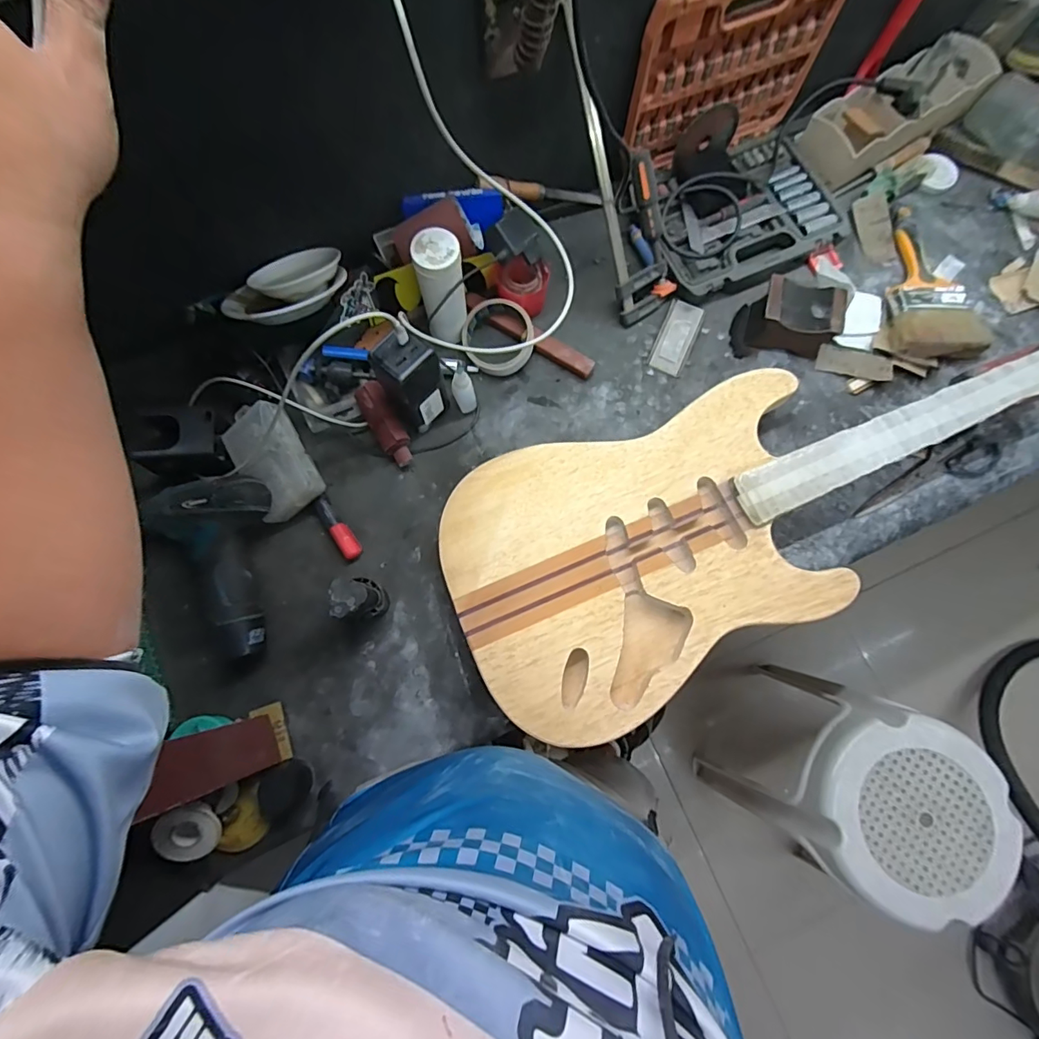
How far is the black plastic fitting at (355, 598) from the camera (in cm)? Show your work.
Edge pixels: (328, 598), (389, 598)
True size ≈ 6.3 cm
Apparent size = 389 - 328 = 61 px
Focal length ≈ 490 px
Distance = focal length * true size / apparent size = 490 * 6.3 / 61 = 50.6 cm
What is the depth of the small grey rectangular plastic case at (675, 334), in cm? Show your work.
Edge pixels: (690, 304), (661, 372)
True size ≈ 9.6 cm
Apparent size = sqrt((690 - 661)^2 + (372 - 304)^2) = 74 px
Distance = focal length * true size / apparent size = 490 * 9.6 / 74 = 63.6 cm
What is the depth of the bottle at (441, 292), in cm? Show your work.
Edge pixels: (435, 226), (448, 343)
True size ≈ 13.4 cm
Apparent size = sqrt((448 - 435)^2 + (343 - 226)^2) = 118 px
Distance = focal length * true size / apparent size = 490 * 13.4 / 118 = 55.6 cm
